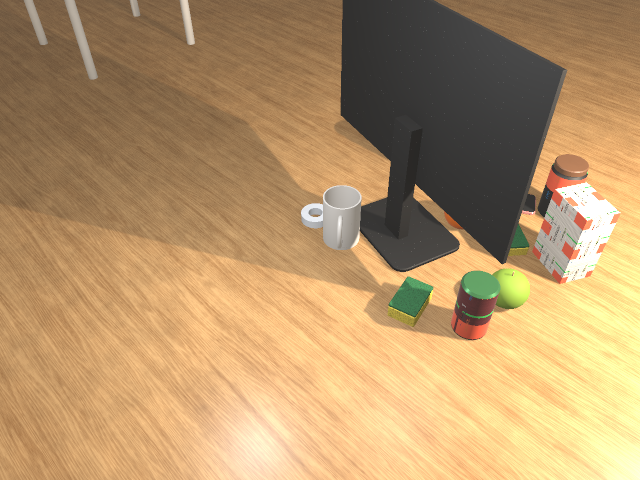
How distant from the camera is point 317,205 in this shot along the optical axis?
124.9 cm

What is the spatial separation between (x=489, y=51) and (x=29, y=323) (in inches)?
36.93

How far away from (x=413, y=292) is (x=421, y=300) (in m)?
0.024

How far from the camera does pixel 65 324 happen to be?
1.026 metres

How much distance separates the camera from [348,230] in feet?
3.713

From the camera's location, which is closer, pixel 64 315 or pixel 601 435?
pixel 601 435

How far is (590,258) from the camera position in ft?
3.479

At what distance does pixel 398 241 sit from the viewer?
3.842 ft

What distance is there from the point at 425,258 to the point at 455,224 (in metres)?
0.115

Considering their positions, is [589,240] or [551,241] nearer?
[589,240]

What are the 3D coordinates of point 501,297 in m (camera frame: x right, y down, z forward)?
(0.336, 0.107, 1.005)

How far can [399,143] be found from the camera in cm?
104.2

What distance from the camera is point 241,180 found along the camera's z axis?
4.440 feet

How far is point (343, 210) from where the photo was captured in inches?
42.98

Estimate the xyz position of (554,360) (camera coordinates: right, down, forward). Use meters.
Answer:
(0.414, 0.213, 0.958)

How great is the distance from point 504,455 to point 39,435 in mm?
730

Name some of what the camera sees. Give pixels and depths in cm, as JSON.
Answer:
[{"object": "mug", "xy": [341, 219], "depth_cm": 109.1}, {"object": "can", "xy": [475, 304], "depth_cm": 92.2}]

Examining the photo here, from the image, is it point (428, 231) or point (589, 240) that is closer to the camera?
point (589, 240)
